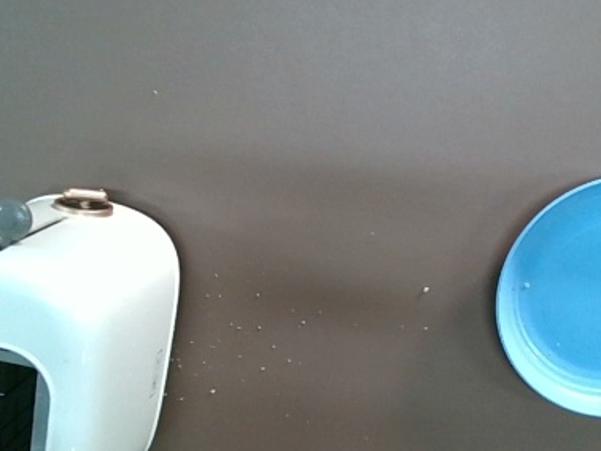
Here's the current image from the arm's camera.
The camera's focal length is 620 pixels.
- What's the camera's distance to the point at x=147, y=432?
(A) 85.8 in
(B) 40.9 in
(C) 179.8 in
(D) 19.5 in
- (D)
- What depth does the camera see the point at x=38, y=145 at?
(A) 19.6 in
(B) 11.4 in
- (A)
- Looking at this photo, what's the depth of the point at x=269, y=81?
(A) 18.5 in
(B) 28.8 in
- (A)
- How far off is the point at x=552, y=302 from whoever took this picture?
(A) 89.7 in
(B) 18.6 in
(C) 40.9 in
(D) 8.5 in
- (B)
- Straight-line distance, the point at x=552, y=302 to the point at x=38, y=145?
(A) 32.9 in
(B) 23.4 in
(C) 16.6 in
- (C)
